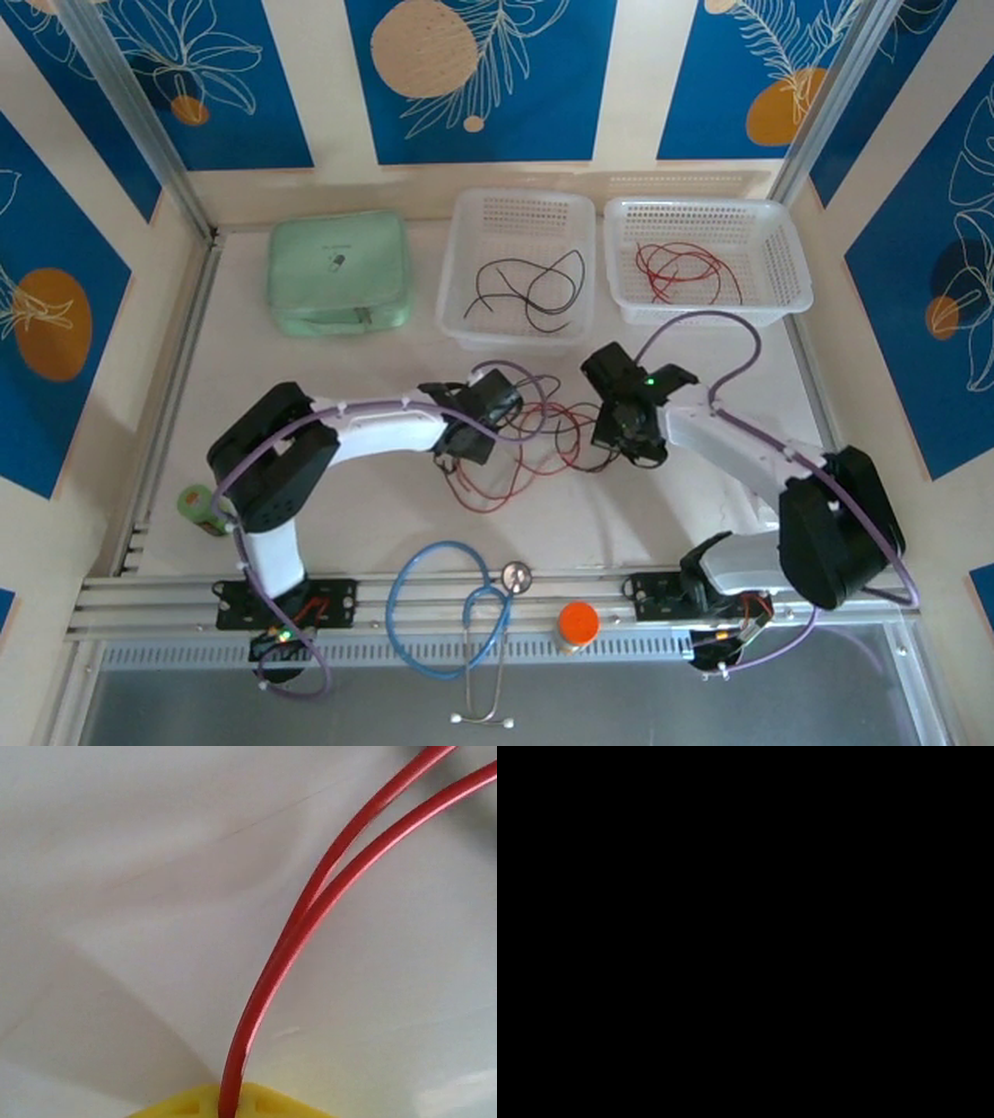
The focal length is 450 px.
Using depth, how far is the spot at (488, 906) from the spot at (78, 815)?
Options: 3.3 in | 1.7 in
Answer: 3.3 in
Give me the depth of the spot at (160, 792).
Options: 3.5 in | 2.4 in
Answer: 3.5 in
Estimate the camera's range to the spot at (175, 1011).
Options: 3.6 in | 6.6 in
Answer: 3.6 in
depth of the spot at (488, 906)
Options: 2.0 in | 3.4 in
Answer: 3.4 in
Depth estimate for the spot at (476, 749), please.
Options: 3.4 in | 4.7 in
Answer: 3.4 in
